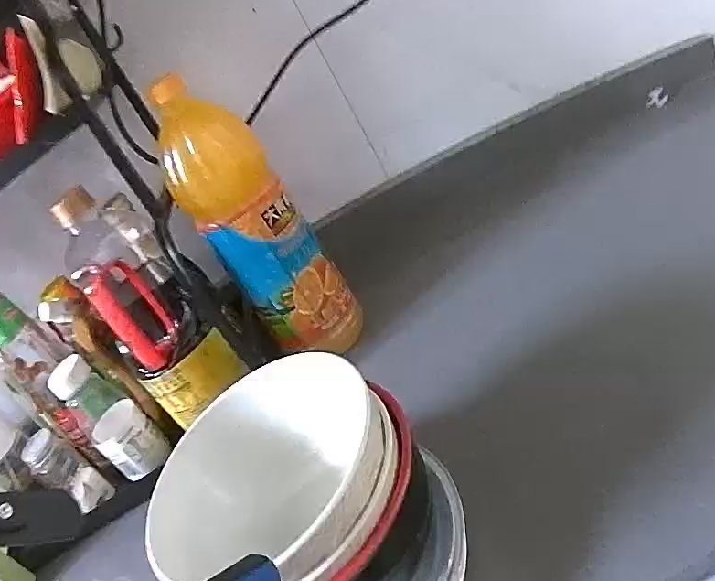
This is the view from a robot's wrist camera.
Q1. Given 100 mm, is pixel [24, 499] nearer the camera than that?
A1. No

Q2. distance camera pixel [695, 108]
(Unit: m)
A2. I'd estimate 0.656 m.

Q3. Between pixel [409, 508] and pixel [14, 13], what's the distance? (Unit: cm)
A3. 56.1 cm

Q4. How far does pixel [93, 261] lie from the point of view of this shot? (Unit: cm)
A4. 51.9 cm or so.

